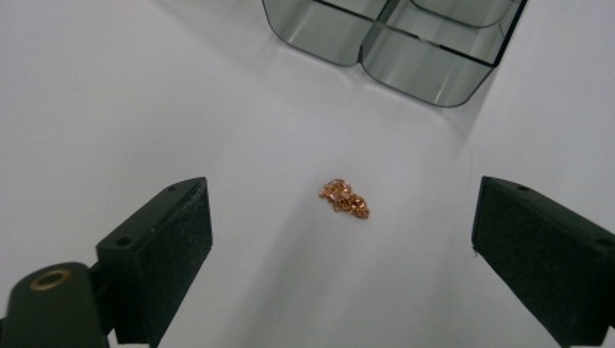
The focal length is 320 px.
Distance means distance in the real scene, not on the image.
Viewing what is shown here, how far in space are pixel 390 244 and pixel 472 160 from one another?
2.46 inches

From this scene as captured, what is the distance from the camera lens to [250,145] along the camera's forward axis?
0.177 meters

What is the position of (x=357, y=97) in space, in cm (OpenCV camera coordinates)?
(2.8, -4.4, 18.0)

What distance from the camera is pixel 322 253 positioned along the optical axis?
157 mm

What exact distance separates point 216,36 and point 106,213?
0.125 m

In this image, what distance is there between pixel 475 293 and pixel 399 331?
40mm

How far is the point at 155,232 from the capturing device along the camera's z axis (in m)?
0.066

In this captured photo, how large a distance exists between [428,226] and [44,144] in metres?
0.226

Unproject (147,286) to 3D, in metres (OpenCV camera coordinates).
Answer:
(-0.033, 0.023, 0.064)

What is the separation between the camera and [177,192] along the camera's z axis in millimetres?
84

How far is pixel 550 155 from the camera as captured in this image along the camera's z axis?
163mm

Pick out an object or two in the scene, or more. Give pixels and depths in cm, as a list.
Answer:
- box (405, 44): 14.2 cm

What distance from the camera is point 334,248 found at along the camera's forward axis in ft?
0.516

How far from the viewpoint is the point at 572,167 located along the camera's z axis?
16.0 centimetres

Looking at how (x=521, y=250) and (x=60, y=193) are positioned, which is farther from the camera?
(x=60, y=193)

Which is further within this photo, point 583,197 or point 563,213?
point 583,197

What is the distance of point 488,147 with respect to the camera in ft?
0.546
